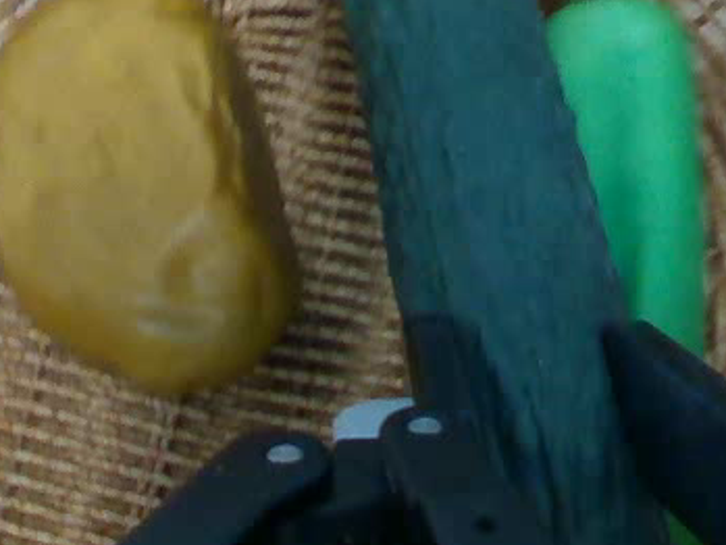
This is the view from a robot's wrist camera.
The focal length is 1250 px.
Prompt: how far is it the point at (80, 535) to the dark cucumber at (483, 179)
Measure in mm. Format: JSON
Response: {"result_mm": 154}

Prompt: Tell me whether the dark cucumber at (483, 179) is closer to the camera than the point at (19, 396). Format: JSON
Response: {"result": true}

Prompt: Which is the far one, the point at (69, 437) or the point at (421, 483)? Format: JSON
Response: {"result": "point at (69, 437)"}

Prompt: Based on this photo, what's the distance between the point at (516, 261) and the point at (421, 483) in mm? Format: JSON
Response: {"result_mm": 66}

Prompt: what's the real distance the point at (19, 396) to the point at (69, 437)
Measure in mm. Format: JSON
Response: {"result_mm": 16}

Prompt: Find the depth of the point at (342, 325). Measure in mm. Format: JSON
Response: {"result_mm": 297}

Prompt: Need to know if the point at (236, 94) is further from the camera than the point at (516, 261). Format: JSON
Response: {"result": true}

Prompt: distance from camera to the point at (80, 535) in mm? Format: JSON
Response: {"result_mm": 291}

